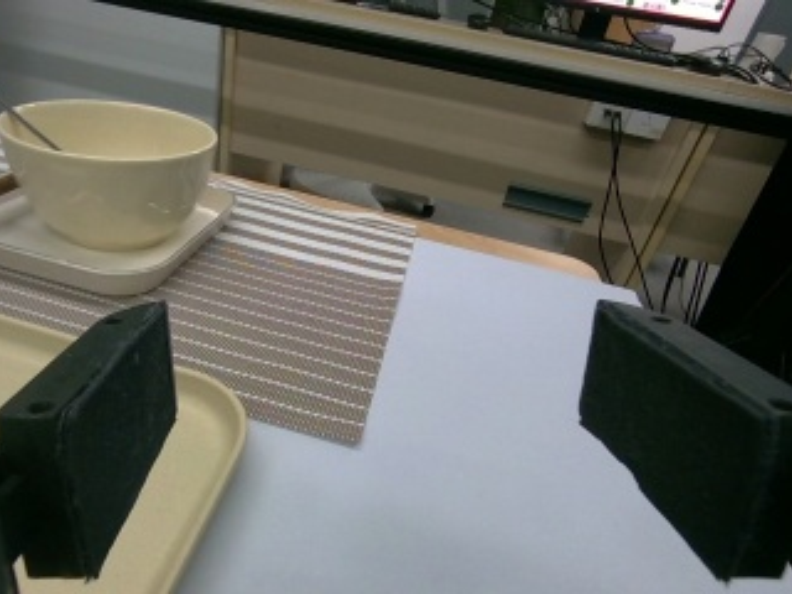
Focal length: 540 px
Teleop here, how wide is the bowl so I can set the jaws, in cm? Roughly is fine. -> 10 cm
